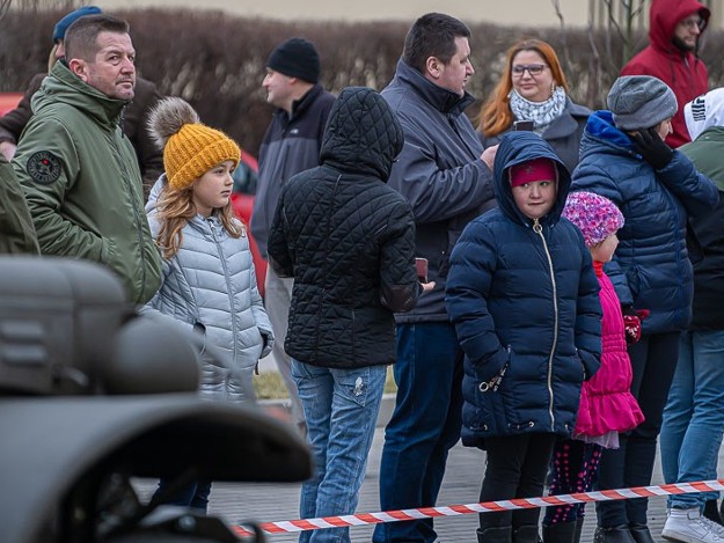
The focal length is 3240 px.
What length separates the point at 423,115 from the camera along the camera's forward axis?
526 inches

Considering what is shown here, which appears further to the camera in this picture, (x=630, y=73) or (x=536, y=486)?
(x=630, y=73)

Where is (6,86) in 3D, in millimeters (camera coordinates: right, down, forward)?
(-3367, -1755, 30670)

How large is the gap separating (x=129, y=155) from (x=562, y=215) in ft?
6.10

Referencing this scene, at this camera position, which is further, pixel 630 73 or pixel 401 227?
pixel 630 73

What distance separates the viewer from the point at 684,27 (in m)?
18.4

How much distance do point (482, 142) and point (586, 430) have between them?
90.7 inches

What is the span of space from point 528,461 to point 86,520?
5.99 metres

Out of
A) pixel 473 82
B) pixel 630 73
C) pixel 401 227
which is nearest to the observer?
pixel 401 227

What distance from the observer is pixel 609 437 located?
12.8m

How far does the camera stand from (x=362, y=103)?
1190 centimetres

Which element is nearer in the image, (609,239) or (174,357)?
(174,357)

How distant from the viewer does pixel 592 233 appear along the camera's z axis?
42.5ft

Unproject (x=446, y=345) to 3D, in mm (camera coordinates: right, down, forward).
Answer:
(333, 292, 12781)

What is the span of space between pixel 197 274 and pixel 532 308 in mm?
1277

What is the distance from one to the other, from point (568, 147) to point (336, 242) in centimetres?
341

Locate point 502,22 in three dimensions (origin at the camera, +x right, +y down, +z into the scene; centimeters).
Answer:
(179, -319, 4147)

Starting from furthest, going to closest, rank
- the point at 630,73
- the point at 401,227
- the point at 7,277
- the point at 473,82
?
the point at 473,82, the point at 630,73, the point at 401,227, the point at 7,277

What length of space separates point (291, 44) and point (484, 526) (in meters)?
5.84

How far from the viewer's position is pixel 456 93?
44.4ft

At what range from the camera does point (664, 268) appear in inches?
534

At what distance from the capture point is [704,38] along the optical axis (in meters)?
35.4

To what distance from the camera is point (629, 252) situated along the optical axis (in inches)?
536
